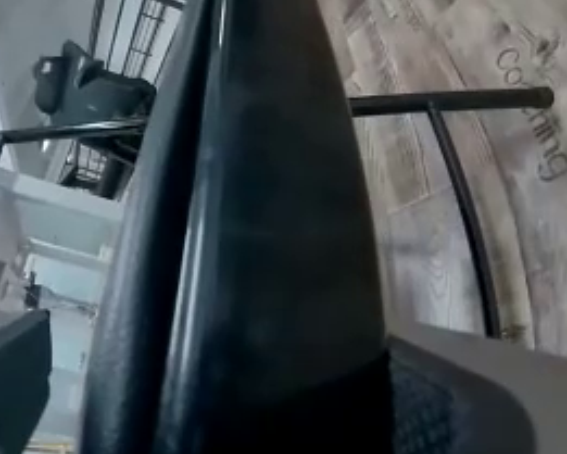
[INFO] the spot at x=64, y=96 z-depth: 1.399 meters
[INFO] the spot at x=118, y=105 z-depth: 1.393 meters
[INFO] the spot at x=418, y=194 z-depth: 0.548 meters
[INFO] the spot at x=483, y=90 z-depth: 0.444 meters
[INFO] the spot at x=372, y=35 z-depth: 0.681 meters
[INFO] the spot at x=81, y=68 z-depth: 1.274 meters
